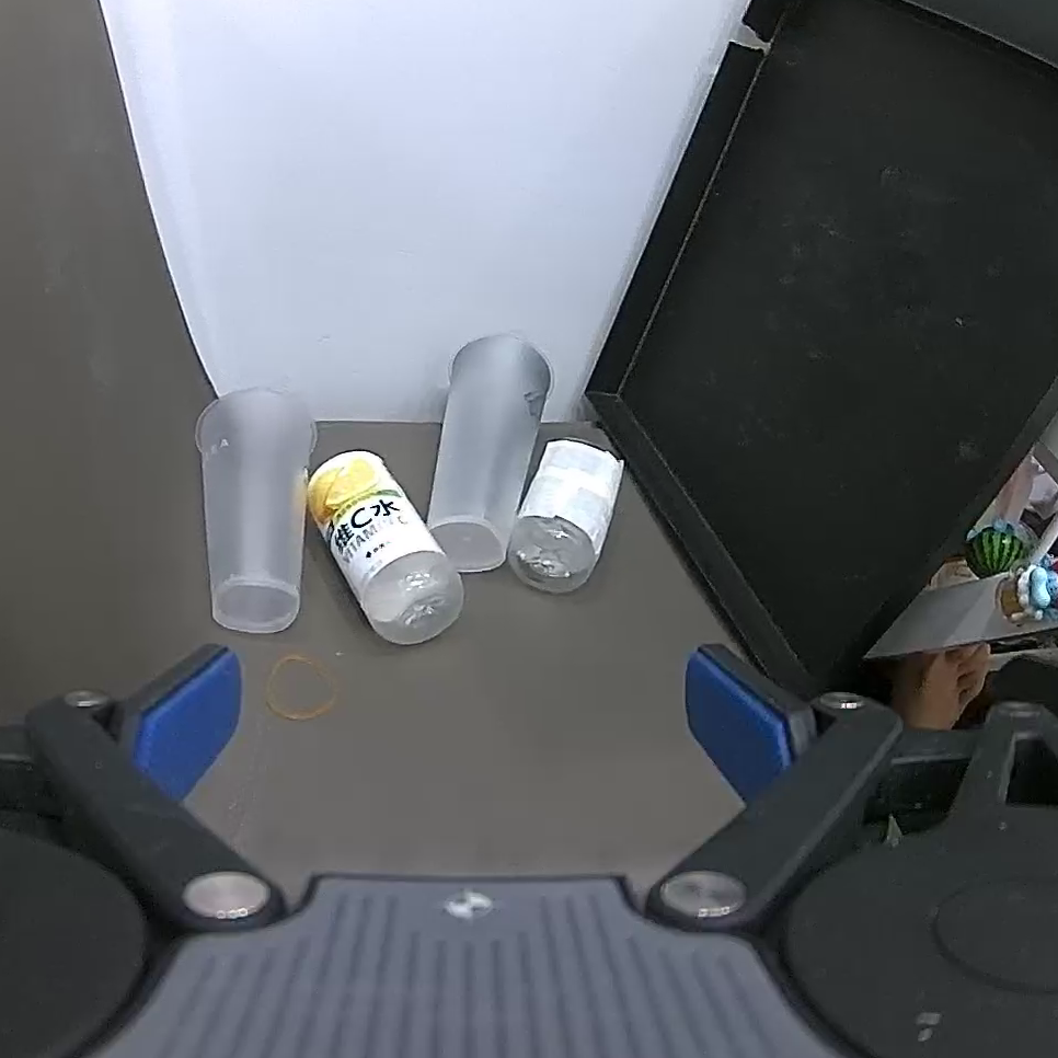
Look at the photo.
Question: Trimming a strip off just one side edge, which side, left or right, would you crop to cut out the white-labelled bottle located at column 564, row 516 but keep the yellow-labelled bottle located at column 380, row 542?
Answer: right

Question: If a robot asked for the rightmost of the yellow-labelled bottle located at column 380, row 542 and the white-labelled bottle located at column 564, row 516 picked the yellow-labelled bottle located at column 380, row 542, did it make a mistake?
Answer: yes

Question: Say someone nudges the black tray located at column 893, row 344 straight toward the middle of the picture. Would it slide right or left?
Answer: left

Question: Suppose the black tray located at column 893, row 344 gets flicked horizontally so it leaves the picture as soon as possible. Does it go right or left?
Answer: right

